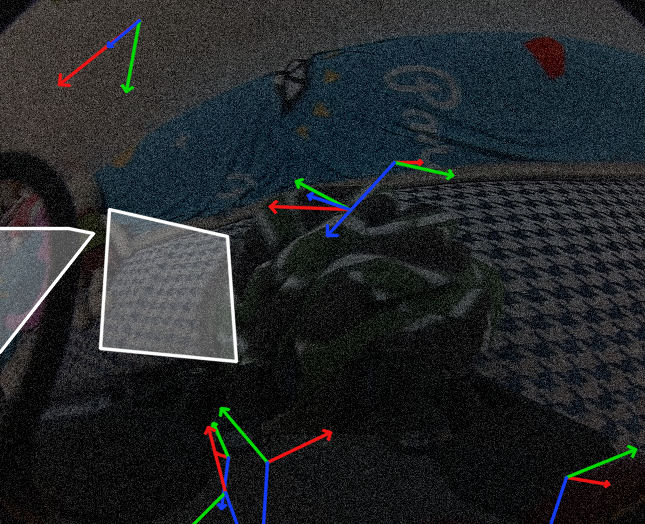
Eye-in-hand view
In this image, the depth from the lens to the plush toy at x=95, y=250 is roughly 43.5 cm.
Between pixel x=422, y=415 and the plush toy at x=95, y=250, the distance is 58.6 cm.
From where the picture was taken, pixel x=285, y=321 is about 13.3 cm away.
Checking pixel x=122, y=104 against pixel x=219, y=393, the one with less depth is pixel x=219, y=393.
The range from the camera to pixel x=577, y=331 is 15.7 cm.
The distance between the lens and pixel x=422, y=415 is 6.5 cm.
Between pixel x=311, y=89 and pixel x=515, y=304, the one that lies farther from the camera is pixel x=311, y=89.
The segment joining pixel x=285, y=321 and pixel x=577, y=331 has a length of 20.1 cm.
